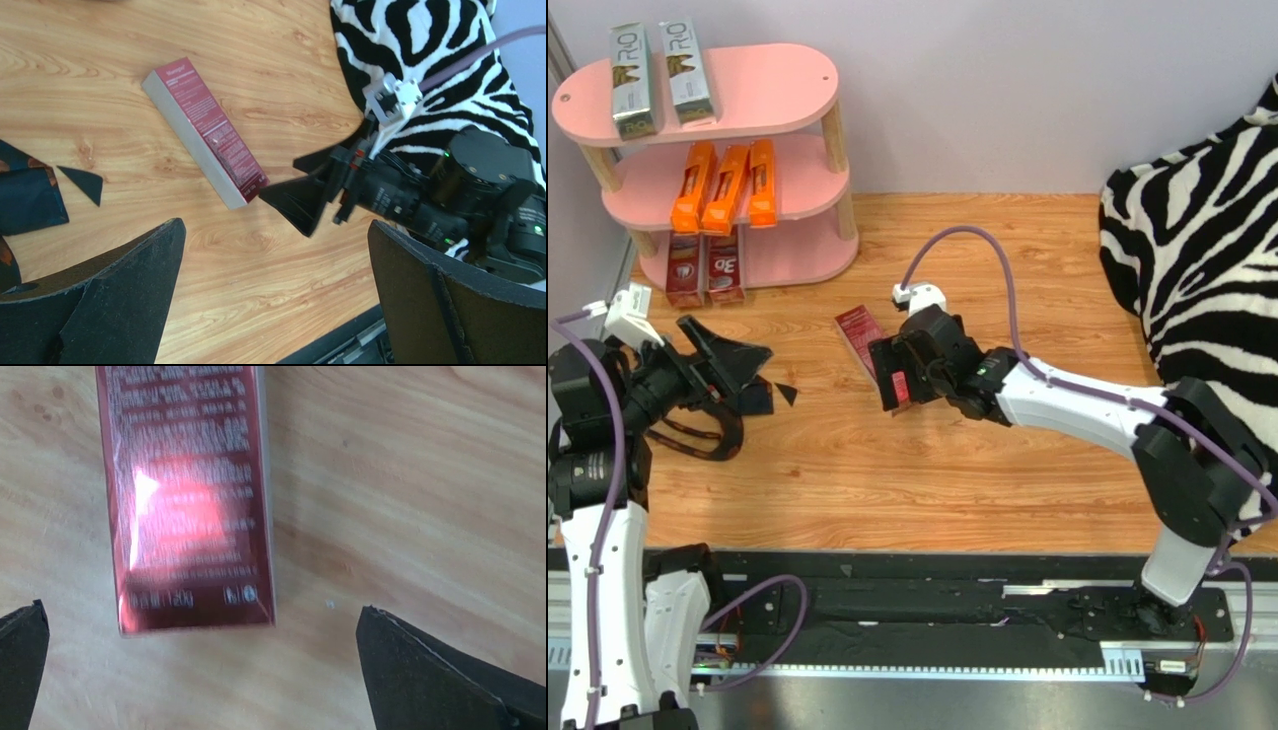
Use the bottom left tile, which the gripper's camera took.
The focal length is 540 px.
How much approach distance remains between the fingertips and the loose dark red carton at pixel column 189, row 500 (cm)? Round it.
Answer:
5 cm
